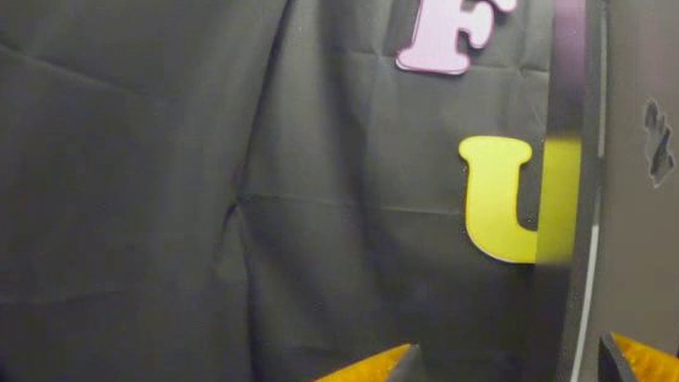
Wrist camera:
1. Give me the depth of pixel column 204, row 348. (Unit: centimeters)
approx. 84.4 centimeters
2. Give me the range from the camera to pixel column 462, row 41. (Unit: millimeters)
approx. 987 millimeters
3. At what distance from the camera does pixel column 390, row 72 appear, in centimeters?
approx. 101.2 centimeters
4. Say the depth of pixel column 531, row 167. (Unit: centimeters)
approx. 94.3 centimeters
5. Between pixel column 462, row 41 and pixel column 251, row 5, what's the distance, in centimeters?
approx. 61.8 centimeters
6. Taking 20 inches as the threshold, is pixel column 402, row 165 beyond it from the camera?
yes
